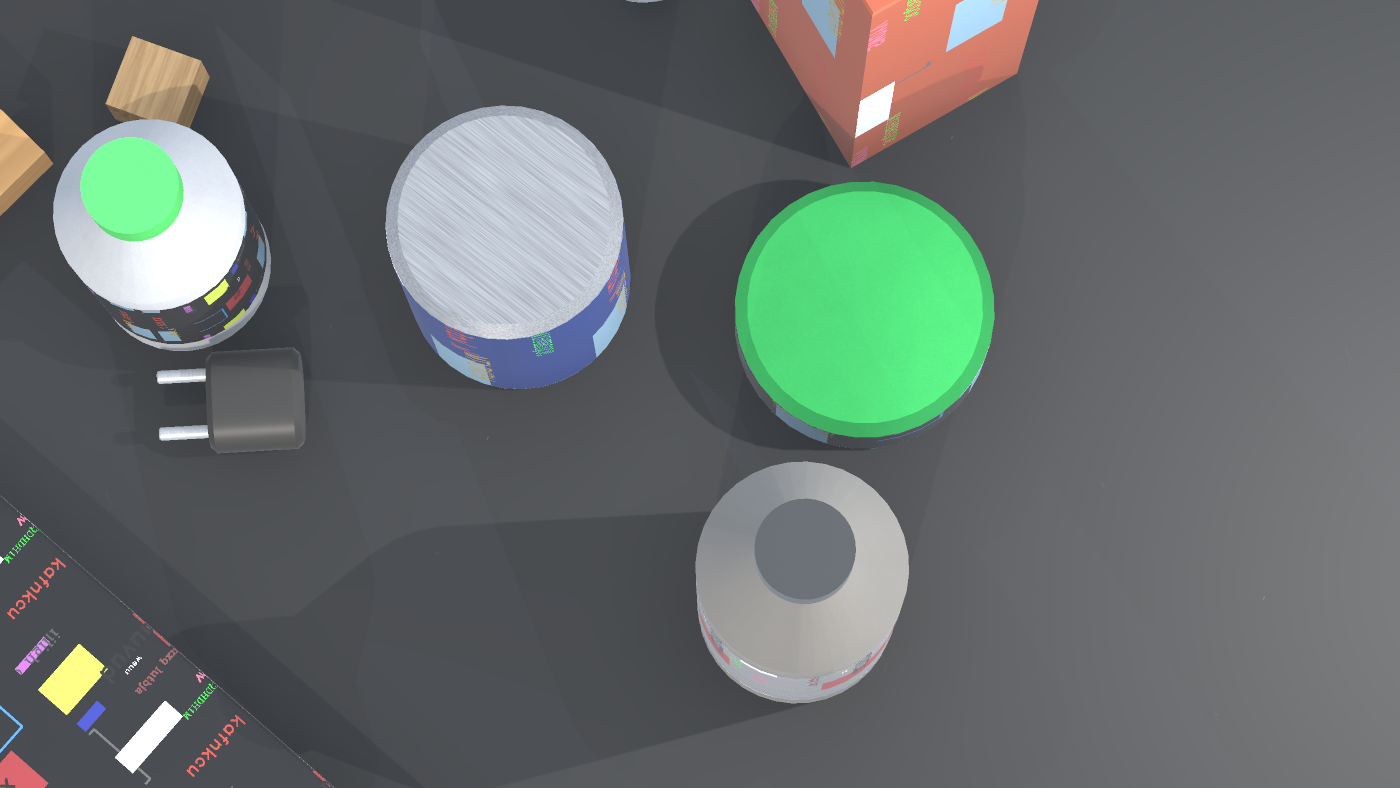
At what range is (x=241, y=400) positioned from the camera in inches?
56.77

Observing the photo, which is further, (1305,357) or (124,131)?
(1305,357)

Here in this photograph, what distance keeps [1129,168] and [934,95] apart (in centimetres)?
8.2

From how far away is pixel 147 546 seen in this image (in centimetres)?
145.8

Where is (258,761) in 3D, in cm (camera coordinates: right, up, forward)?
(-14.3, -11.9, 142.5)

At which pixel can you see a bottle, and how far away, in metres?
(800, 581), 1.294 metres

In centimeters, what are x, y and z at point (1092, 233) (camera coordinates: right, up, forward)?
(13.2, 5.4, 147.2)

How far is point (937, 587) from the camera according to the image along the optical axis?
1.454 m

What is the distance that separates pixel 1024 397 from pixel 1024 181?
73 mm

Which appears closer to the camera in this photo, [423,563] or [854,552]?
[854,552]

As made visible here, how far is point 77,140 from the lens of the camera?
1.479 meters

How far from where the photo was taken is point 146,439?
4.800 feet

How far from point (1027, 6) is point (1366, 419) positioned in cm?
19.6

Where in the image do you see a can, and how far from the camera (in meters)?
(510, 246), 1.360 meters

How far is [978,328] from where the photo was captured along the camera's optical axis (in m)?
1.432

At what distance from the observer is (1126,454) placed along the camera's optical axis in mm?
1460

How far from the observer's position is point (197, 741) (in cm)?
142.6

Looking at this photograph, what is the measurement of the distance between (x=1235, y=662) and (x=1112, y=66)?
0.205m
